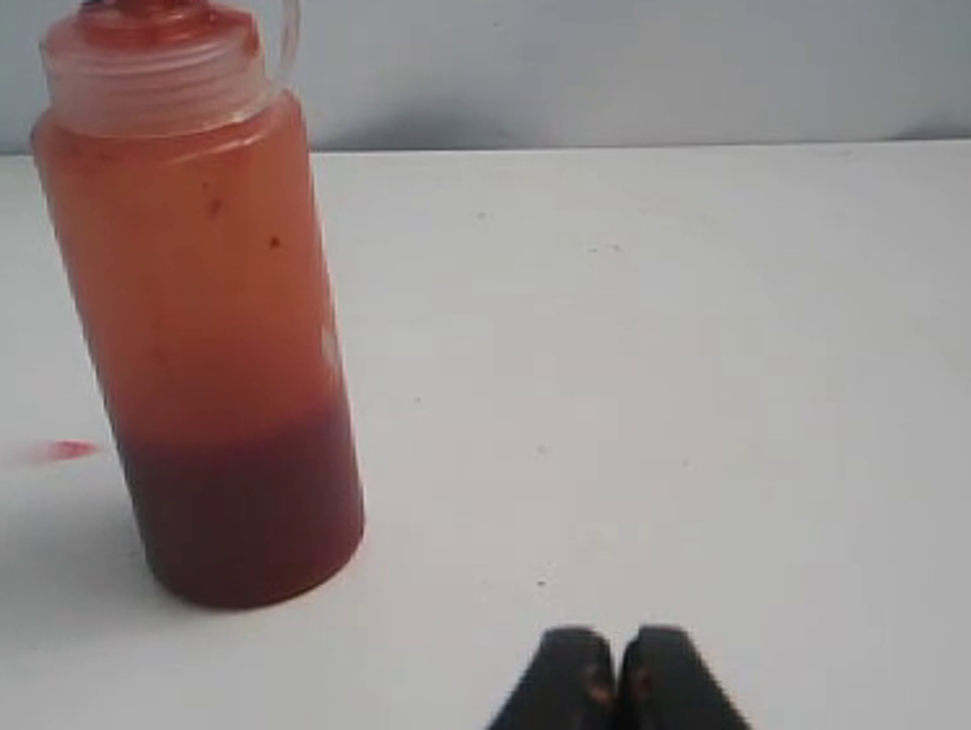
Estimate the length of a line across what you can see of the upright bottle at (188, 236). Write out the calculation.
True size ≈ 6.7 cm
Edges: (66, 269), (315, 203)
Size in pixels = √((315 - 66)² + (269 - 203)²) = 258 px
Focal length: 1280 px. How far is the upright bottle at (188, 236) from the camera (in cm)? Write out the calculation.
Depth = focal length · true size / size in pixels = 1280 · 6.7 / 258 = 33.2 cm
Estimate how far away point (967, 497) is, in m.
0.441
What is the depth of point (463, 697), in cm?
36.5
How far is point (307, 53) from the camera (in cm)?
69.1
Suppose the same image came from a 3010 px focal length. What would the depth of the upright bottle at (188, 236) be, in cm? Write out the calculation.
Depth = focal length · true size / size in pixels = 3010 · 6.7 / 258 = 78.2 cm
